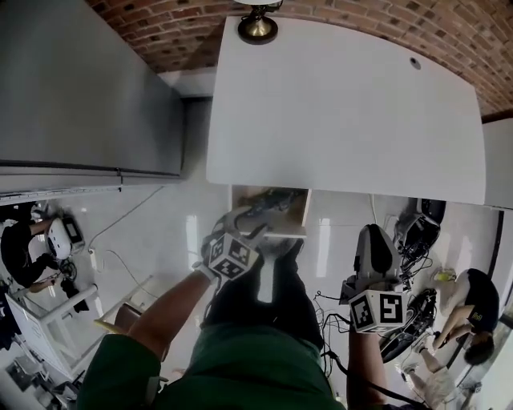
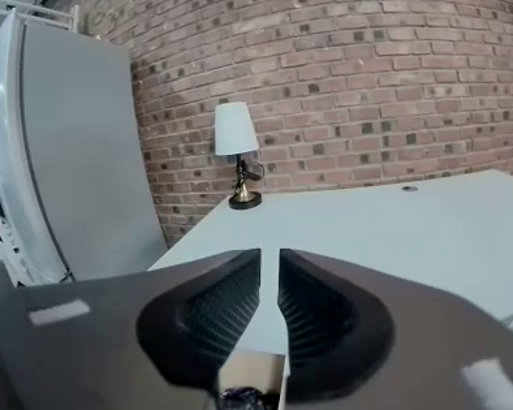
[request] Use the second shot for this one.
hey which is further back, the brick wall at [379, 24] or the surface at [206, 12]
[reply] the surface at [206, 12]
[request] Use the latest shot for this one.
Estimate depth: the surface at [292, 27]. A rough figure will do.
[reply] 52 centimetres
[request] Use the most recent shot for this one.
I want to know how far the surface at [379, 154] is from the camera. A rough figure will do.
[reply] 65 centimetres
